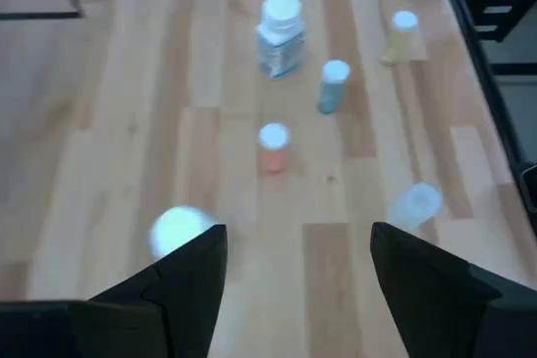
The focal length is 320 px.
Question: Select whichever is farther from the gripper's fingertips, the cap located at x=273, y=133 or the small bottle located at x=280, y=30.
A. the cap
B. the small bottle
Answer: B. the small bottle

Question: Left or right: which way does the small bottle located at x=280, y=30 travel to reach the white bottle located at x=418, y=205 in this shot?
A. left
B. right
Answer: B. right

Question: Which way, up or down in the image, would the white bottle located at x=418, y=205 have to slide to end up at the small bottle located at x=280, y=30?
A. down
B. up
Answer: B. up

